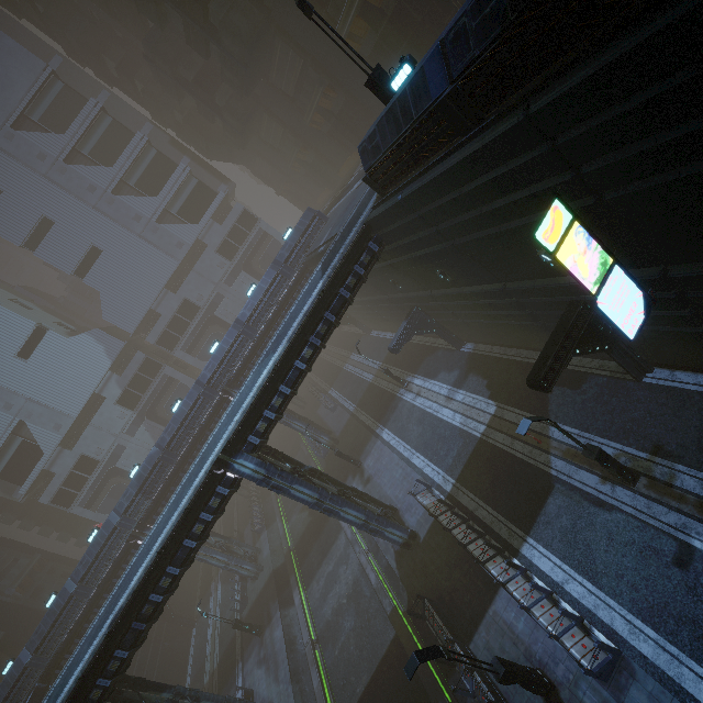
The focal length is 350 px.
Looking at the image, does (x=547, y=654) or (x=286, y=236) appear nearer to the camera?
(x=547, y=654)

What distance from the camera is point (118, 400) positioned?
49.7m

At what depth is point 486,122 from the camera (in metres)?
8.85

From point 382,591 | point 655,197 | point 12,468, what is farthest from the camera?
point 12,468

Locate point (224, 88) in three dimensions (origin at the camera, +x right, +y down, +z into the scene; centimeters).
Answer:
(-1407, -2917, 3897)

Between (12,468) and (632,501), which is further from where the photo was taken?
(12,468)

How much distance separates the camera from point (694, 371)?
42.7ft

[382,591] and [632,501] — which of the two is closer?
[632,501]

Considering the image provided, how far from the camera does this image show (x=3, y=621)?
4128 cm

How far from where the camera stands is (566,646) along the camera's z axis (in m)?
11.3

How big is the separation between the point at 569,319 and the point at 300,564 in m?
28.9

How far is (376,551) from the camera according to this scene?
23.1 m

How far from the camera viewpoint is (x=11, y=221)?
43.6 m

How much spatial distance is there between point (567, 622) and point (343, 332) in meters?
42.8

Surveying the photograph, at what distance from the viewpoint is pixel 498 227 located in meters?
11.8

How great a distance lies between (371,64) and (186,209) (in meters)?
34.4

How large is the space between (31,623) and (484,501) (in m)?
57.5

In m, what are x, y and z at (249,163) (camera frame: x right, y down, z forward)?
(-16.16, -29.96, 55.91)

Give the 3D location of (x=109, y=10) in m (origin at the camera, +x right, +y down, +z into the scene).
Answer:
(-26.98, -37.99, 39.16)

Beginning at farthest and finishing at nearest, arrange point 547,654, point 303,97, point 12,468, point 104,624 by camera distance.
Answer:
point 12,468 → point 303,97 → point 104,624 → point 547,654

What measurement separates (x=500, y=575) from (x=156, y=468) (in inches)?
1021

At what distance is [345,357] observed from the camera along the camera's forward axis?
45.3 meters

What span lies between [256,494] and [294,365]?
112 ft
